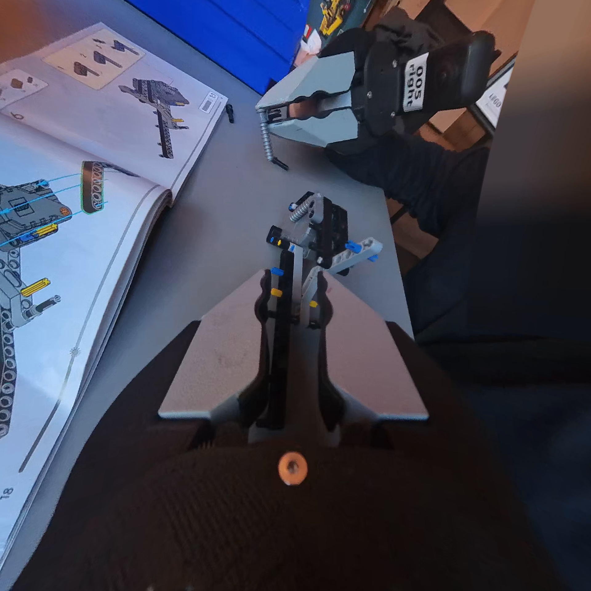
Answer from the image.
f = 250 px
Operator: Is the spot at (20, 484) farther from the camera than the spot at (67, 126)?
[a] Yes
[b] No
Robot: [b]
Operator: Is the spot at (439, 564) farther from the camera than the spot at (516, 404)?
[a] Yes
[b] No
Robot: [b]
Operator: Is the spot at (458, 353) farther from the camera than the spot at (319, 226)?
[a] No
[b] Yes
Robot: [b]
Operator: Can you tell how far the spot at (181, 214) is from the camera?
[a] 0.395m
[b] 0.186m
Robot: [b]
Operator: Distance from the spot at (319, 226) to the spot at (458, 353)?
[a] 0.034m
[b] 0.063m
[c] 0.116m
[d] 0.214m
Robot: [d]
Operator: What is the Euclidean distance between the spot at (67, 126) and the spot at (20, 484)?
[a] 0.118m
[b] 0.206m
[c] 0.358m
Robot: [b]
